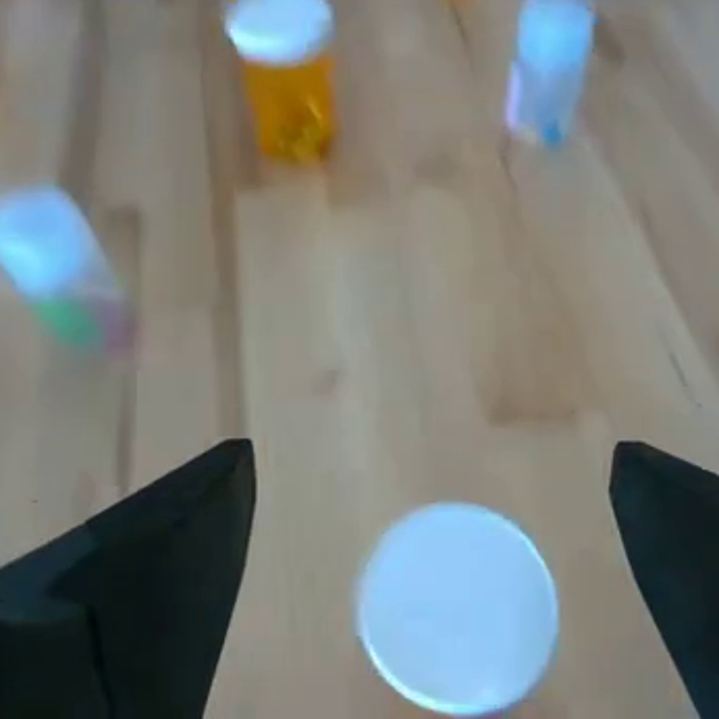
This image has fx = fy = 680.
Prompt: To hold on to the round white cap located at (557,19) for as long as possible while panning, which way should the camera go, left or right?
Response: right

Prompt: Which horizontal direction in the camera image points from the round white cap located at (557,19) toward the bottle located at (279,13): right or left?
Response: left

